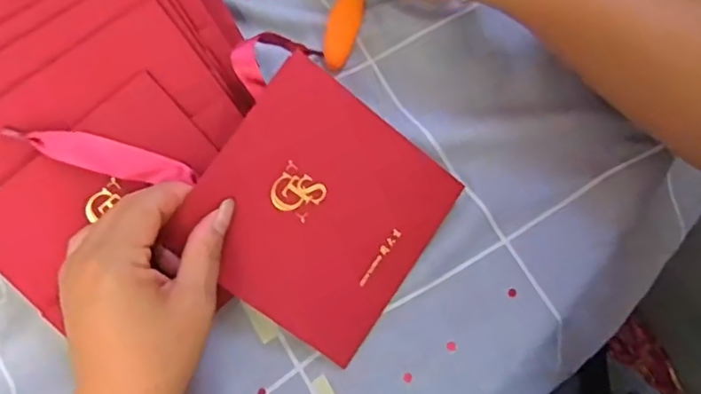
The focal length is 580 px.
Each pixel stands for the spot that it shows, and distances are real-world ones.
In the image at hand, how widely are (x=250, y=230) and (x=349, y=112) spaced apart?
0.306 feet

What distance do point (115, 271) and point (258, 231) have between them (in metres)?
0.090

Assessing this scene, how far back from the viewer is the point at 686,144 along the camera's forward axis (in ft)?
1.102

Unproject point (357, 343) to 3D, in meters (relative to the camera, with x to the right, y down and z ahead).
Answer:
(0.004, 0.091, 0.357)

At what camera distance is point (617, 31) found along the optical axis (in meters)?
0.329

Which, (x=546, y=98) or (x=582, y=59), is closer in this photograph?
(x=582, y=59)

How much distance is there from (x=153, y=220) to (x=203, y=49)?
125mm

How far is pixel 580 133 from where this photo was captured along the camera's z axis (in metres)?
0.390

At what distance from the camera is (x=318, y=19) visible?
1.377 ft

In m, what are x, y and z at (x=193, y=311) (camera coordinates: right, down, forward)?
(-0.080, 0.058, 0.294)

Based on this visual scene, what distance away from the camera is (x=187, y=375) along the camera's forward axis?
292 mm

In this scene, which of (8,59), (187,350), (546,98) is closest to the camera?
(187,350)

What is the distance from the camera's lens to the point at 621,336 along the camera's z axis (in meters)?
1.166

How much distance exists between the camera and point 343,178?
1.169 feet

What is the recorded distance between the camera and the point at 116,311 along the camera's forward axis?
0.905 ft

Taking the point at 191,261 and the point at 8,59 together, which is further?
the point at 8,59

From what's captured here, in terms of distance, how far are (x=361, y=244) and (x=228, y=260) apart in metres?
0.082

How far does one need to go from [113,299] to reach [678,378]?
1.209 metres

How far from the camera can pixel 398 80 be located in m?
0.413

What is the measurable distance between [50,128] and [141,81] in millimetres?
59

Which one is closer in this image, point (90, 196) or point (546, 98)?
point (90, 196)

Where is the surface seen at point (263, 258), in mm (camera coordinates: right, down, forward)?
(-52, 37, 346)

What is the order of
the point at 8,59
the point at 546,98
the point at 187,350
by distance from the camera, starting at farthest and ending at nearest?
the point at 546,98
the point at 8,59
the point at 187,350
